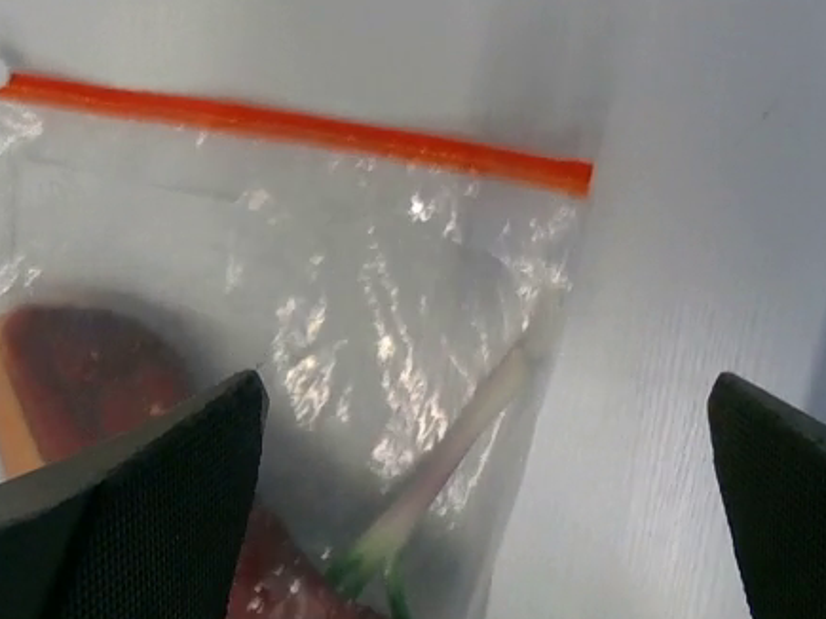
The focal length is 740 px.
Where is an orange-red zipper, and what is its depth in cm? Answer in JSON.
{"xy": [566, 177], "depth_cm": 32.6}
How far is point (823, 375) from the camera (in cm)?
32.7
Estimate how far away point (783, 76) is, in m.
0.316
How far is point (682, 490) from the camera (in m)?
0.336
